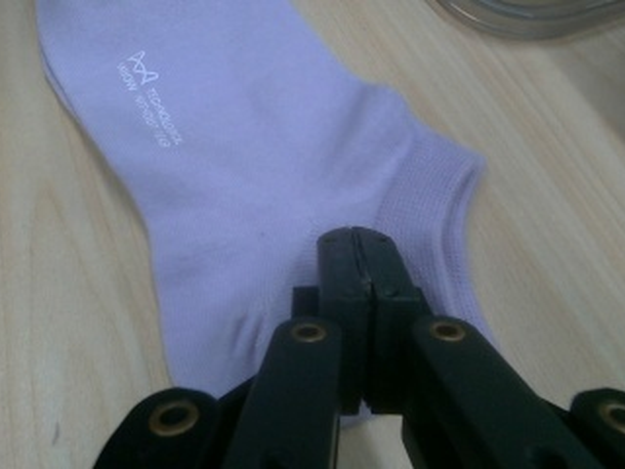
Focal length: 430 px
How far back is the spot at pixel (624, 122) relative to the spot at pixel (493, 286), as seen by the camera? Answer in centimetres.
about 2.4 centimetres
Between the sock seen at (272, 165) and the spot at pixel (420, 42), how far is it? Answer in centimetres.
about 8.6 centimetres
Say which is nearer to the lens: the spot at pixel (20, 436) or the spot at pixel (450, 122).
the spot at pixel (20, 436)
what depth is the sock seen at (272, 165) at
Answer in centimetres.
about 10.7 centimetres
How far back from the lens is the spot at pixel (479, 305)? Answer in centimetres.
about 11.6 centimetres
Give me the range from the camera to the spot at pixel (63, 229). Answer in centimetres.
about 11.9 centimetres
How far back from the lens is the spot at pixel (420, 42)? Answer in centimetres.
about 15.4 centimetres
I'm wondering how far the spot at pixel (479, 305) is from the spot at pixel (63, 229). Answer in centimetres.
about 11.8 centimetres
